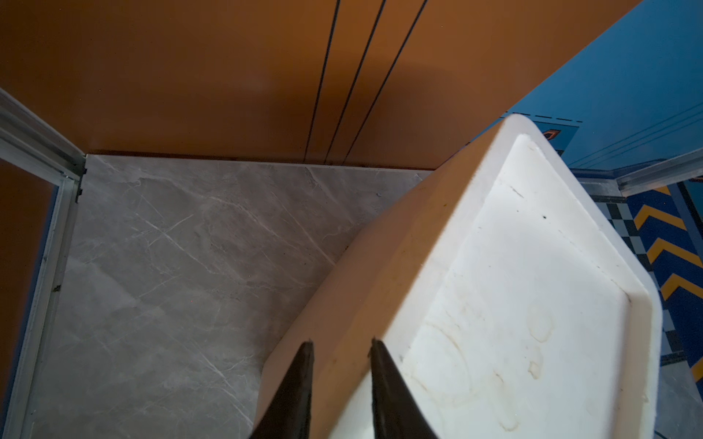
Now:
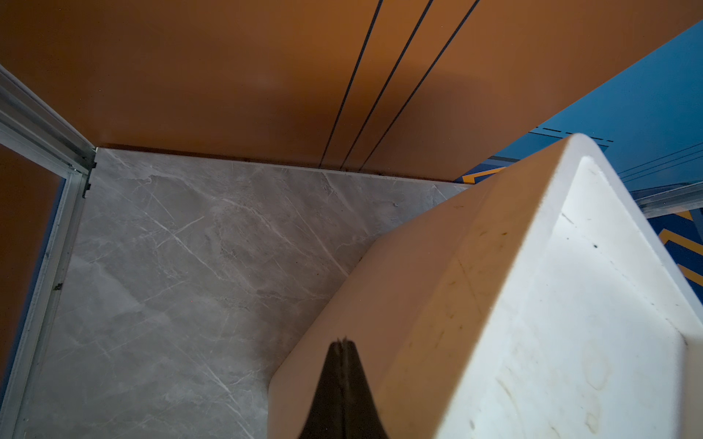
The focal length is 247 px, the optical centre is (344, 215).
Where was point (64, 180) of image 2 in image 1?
[57, 187]
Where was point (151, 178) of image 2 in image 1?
[140, 180]
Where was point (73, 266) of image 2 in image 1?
[69, 267]
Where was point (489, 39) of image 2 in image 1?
[446, 31]
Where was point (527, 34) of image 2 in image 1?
[481, 24]
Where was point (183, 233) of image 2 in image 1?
[174, 231]
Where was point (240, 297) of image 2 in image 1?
[231, 289]
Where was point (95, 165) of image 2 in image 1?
[85, 171]
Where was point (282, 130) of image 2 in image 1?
[262, 128]
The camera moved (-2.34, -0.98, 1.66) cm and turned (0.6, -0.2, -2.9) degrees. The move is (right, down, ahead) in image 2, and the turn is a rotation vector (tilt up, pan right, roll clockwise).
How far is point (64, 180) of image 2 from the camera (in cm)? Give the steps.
Same point in image 1: (57, 187)
Lens distortion: small
Without the rotation = (57, 187) rotated by (-0.6, 0.2, 2.9) degrees = (61, 175)
Parallax in y = 175 - 180 = -5 px, too small to triangulate
Depth ≈ 33.9 cm
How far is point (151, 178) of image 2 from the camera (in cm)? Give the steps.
Same point in image 1: (140, 180)
Lens distortion: small
Without the rotation = (140, 180) rotated by (-0.6, 0.2, 2.9) degrees = (144, 173)
Parallax in x = 144 - 151 = -7 px, too small to triangulate
Depth ≈ 33.3 cm
